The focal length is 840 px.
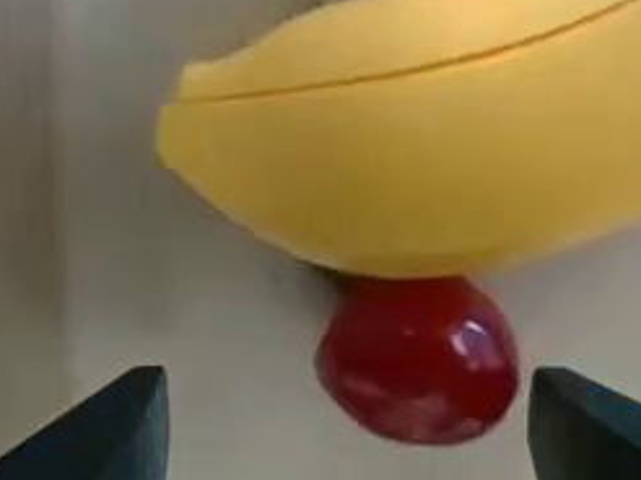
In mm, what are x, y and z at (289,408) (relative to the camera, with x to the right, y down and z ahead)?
(-5, 26, 131)

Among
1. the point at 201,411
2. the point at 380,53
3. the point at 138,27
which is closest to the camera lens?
the point at 380,53

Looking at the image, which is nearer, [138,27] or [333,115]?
[333,115]

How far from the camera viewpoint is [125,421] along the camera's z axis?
0.086 metres

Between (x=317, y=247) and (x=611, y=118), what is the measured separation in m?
0.035

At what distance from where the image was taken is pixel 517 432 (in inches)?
5.48

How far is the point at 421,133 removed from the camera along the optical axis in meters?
0.088

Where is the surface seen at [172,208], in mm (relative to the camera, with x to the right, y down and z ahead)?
(-21, -4, 118)

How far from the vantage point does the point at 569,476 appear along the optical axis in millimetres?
95

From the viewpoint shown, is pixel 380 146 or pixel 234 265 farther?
pixel 234 265

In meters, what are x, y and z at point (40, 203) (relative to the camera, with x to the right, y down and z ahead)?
(-0.039, -0.005, 0.115)

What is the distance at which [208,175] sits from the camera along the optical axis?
0.311 feet

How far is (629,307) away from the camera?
0.134 metres

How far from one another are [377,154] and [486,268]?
21mm

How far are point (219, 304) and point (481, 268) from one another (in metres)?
0.042

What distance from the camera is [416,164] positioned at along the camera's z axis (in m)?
0.089

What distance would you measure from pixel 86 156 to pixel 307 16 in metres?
0.039

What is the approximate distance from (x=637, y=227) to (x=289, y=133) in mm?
65

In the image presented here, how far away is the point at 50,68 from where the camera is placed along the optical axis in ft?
0.358

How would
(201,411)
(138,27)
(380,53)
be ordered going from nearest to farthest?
(380,53), (138,27), (201,411)

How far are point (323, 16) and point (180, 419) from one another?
6.8 cm

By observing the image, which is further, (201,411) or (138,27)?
(201,411)

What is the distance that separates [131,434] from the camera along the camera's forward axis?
0.082m
